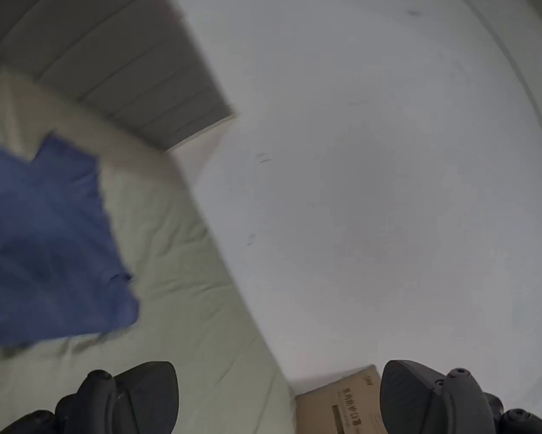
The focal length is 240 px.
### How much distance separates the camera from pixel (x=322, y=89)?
115.4 cm

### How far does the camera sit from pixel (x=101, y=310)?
32.6 cm

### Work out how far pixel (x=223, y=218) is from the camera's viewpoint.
116.0 cm

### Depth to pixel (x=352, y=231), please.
113.9 cm

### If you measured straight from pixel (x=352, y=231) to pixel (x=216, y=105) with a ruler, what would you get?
83.9 cm

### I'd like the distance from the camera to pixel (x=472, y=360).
104.8 cm

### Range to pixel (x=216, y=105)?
94.6 cm

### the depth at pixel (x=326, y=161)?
115.0 cm

